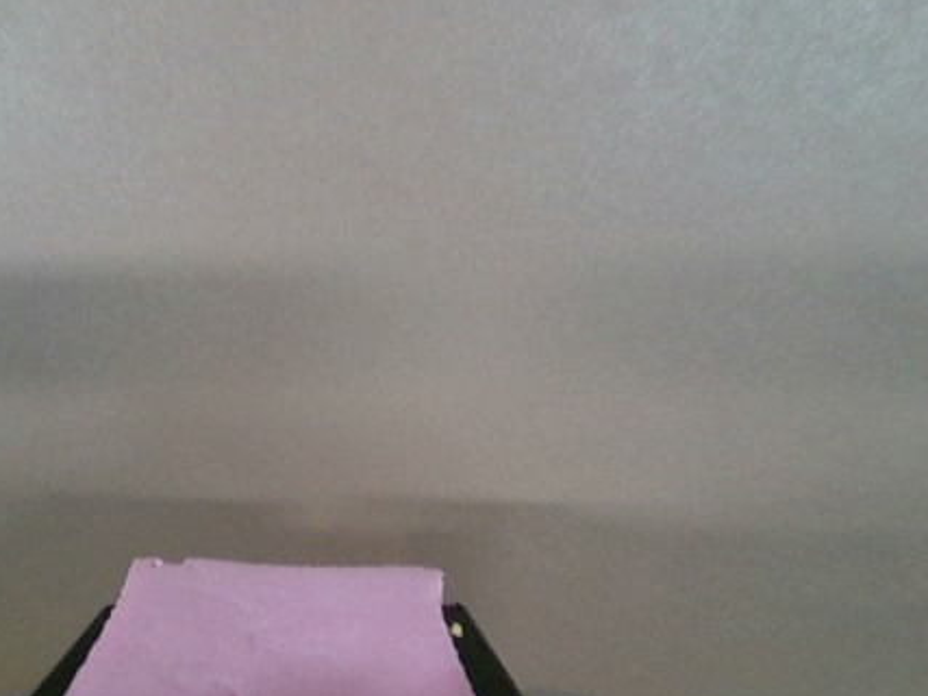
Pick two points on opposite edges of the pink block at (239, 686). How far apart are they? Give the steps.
True span ≈ 6.0 cm
Opposite edges: (75, 680), (475, 695)
Span in pixels = √((475 − 75)² + (695 − 680)²) = 400 px
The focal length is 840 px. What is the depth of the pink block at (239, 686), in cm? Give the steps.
Depth = focal length × true span / span in pixels = 840 × 6.0 / 400 = 12.6 cm
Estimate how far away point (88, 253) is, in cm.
21.6
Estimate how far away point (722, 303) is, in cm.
20.4
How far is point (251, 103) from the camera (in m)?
0.205
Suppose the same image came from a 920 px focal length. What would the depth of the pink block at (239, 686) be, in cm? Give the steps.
Depth = focal length × true span / span in pixels = 920 × 6.0 / 400 = 13.8 cm
